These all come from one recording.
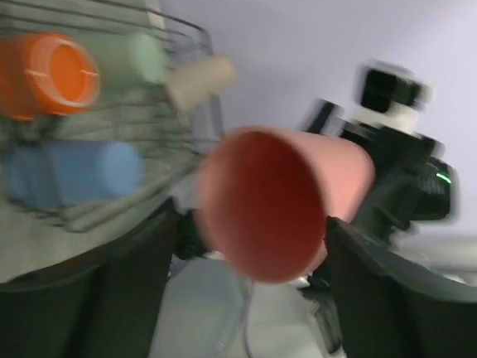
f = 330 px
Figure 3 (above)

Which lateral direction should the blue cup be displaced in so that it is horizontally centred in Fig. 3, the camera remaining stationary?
right
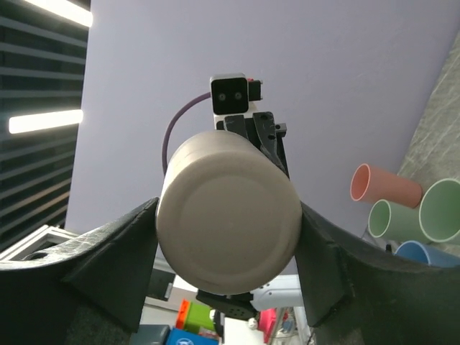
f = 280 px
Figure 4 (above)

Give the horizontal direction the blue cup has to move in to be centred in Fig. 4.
left
